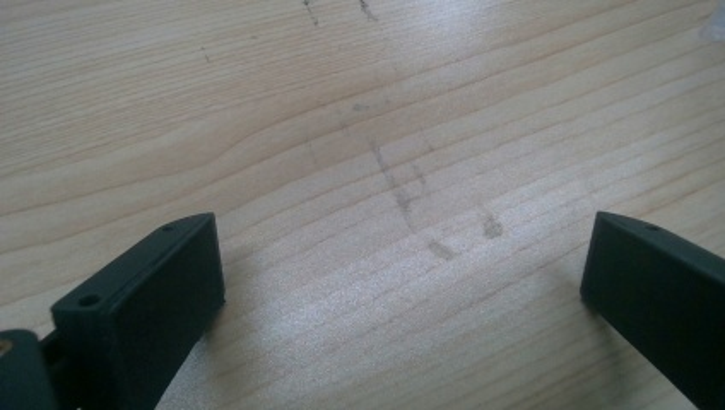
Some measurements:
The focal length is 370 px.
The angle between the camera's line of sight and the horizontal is 68 deg.
